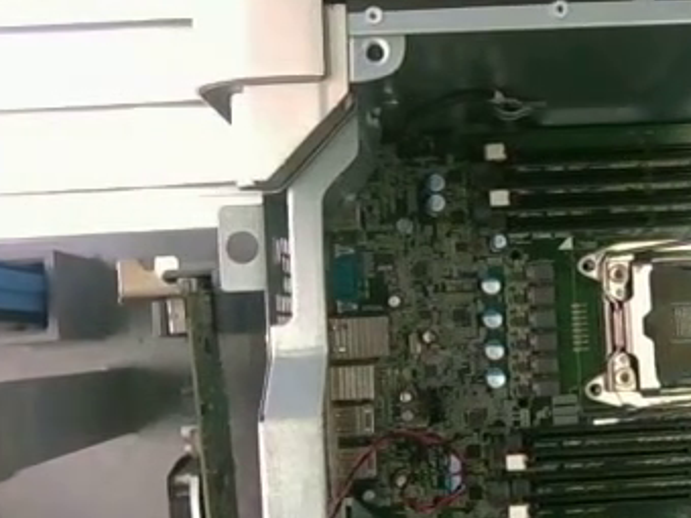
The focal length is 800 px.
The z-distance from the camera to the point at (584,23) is 213 mm.
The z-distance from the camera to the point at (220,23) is 223 mm.
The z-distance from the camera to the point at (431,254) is 360 mm.
